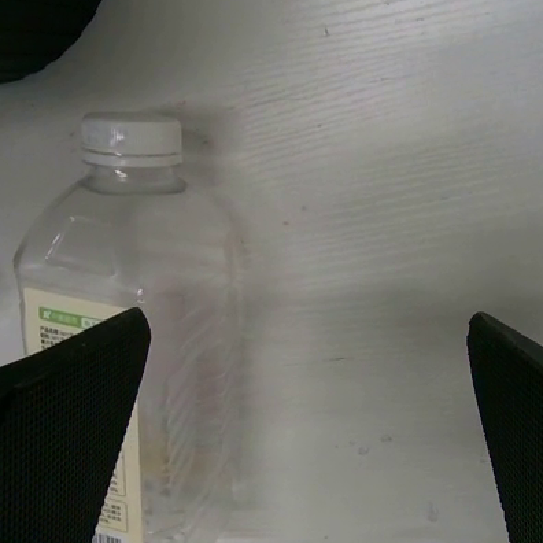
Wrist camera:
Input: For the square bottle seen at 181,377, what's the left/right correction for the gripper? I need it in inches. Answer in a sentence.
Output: The lateral move that lines the hand up with the square bottle seen at 181,377 is 2.3 in left.
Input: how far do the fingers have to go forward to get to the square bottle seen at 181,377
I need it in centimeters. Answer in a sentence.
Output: The approach depth from the fingertips to the square bottle seen at 181,377 is about 2.7 cm.
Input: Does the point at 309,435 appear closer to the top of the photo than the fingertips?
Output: No.
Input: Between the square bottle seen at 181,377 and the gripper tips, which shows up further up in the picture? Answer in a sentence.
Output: In the picture, the gripper tips appear further up.
